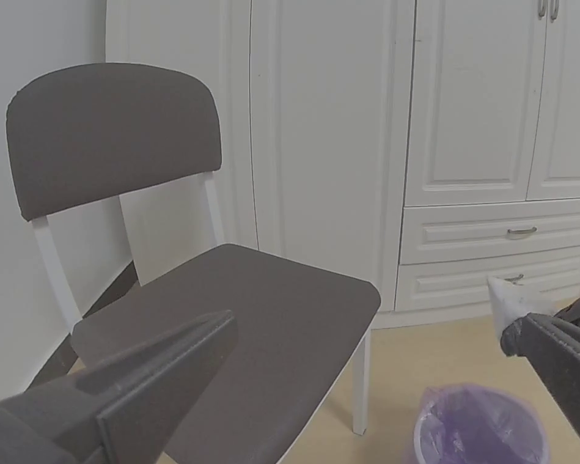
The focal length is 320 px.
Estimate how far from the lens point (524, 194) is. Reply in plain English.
I'd estimate 769 mm.
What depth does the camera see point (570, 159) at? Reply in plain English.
Roughly 704 mm.
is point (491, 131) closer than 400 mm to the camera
no
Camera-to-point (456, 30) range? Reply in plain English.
Around 594 mm.
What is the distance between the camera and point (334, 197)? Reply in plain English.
Point (334, 197) sits about 827 mm away.
